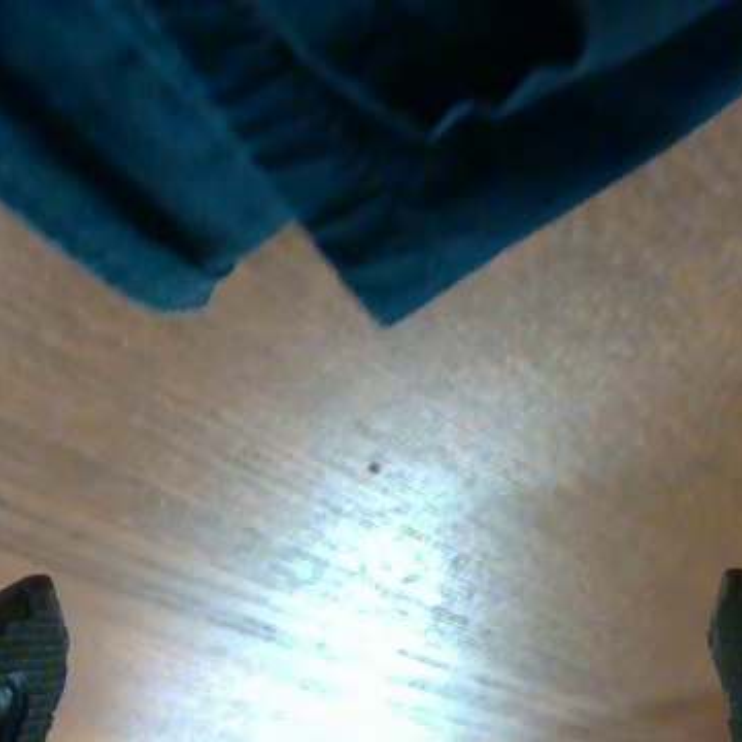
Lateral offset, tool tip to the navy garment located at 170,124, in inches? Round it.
1 to the left
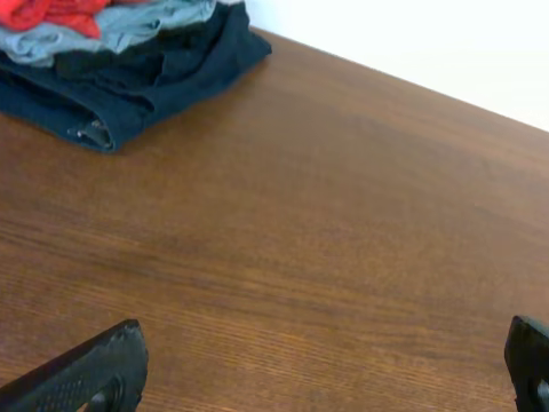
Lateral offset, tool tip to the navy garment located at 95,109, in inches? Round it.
6 to the left
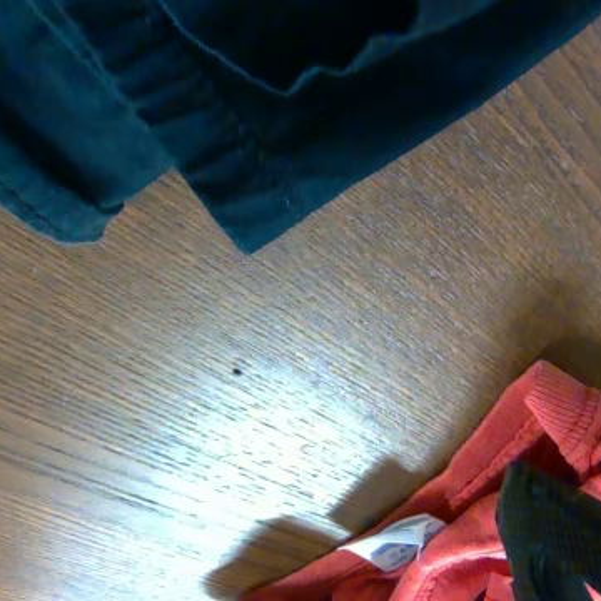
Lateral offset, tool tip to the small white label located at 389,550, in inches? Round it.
2 to the right
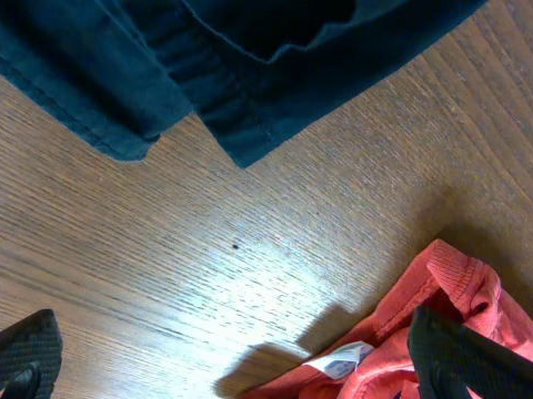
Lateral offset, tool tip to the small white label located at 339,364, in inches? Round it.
2 to the right
